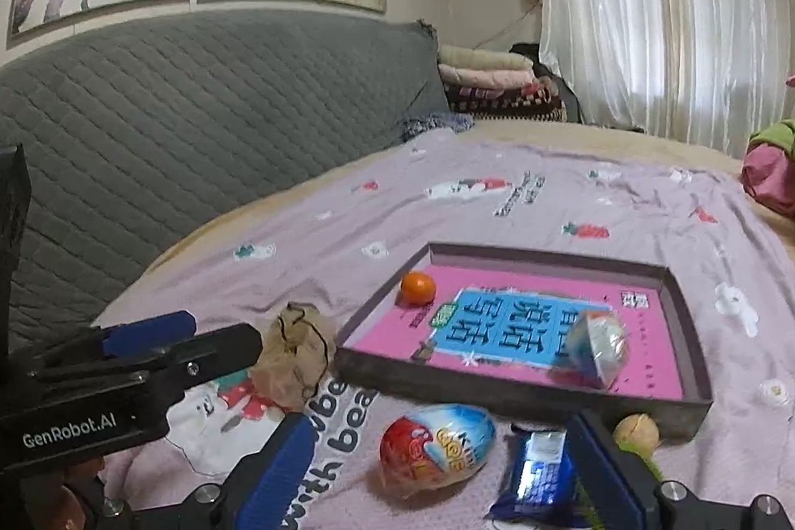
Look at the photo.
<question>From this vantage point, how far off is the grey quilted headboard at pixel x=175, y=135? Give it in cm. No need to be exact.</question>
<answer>Approx. 56 centimetres</answer>
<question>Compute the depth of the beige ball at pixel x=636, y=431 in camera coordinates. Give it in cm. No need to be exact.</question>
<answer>Approx. 21 centimetres</answer>
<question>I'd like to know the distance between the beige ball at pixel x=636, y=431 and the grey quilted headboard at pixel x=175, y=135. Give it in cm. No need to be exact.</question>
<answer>Approx. 90 centimetres</answer>
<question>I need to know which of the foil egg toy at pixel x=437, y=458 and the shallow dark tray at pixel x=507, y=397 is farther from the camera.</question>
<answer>The shallow dark tray</answer>
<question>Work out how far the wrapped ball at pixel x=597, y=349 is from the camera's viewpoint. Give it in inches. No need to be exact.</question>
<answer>Approx. 10 inches</answer>
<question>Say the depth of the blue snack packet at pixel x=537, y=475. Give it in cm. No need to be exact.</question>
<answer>Approx. 20 centimetres</answer>
